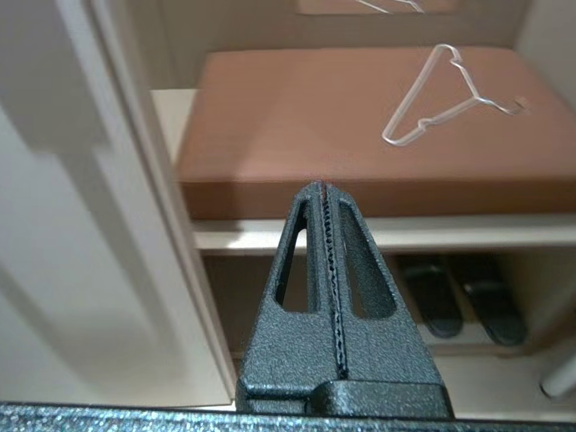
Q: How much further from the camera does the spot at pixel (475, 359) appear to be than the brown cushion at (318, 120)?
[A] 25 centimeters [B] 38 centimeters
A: [A]
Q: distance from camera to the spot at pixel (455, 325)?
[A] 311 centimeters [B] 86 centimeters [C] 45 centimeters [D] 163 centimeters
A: [B]
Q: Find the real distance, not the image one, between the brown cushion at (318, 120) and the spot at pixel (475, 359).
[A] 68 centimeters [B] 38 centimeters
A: [A]
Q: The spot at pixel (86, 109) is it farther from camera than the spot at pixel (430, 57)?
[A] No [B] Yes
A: [A]
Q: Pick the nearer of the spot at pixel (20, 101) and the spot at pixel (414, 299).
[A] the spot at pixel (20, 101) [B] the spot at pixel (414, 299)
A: [A]
